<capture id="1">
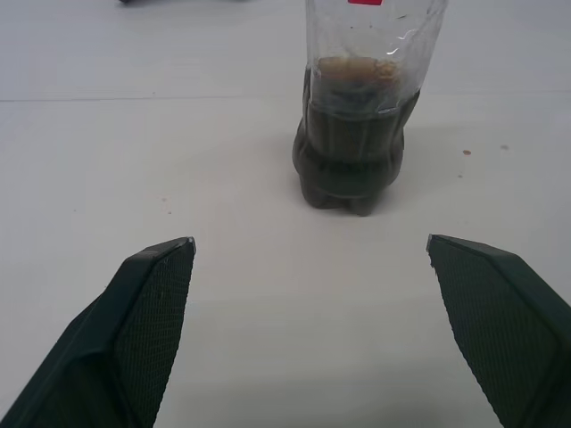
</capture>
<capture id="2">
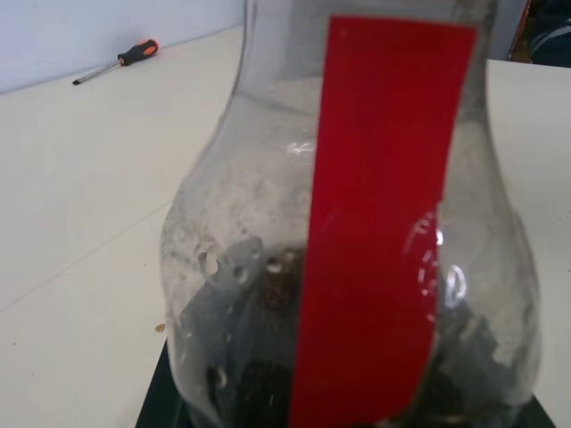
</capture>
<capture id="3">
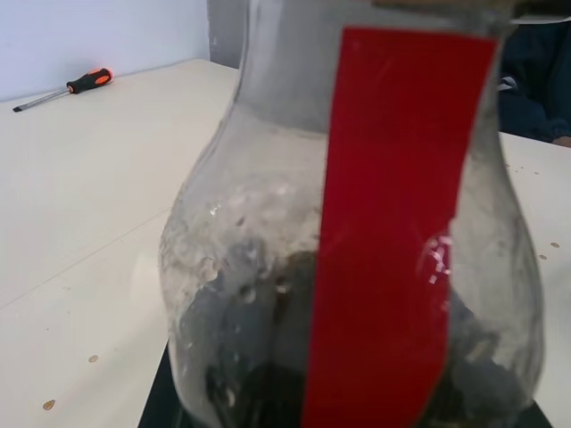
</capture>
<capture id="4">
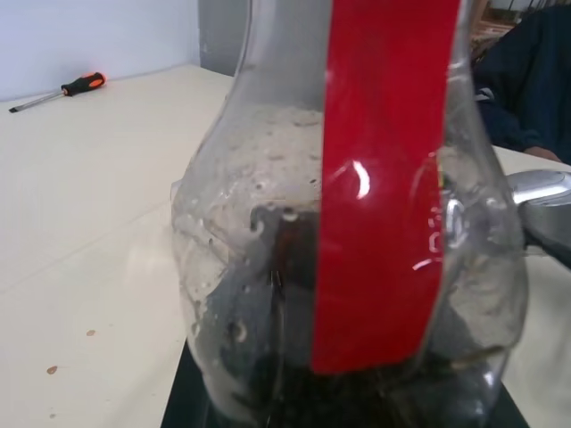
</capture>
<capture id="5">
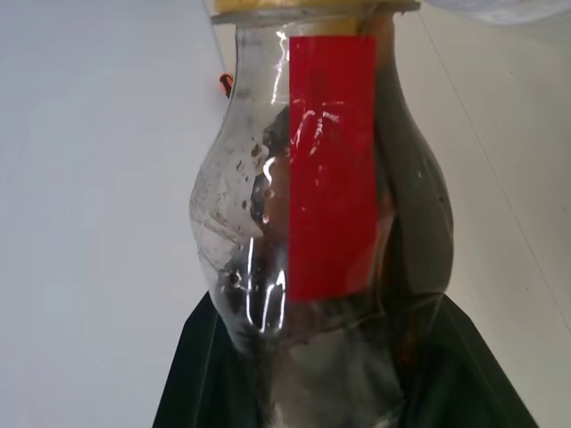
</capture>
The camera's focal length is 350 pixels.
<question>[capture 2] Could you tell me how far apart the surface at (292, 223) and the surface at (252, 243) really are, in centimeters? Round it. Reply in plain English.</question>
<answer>Just about 2 centimetres.</answer>
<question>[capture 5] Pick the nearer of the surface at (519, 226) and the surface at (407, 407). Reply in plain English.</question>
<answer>The surface at (407, 407) is in front.</answer>
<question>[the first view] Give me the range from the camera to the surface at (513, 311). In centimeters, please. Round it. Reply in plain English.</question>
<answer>7 centimetres or so.</answer>
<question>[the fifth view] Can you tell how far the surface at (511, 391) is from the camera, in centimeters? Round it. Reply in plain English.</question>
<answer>That's 6 centimetres.</answer>
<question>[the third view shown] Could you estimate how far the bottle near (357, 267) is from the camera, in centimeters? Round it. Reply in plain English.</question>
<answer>I'd say 7 centimetres.</answer>
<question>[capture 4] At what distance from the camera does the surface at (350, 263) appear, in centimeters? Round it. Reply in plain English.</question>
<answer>Approximately 8 centimetres.</answer>
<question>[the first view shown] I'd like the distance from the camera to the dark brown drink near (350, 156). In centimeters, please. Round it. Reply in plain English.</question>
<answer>Approximately 19 centimetres.</answer>
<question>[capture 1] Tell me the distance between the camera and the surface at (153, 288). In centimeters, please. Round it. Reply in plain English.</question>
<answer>The surface at (153, 288) sits about 7 centimetres away.</answer>
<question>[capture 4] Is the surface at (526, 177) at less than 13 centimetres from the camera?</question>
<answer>No</answer>
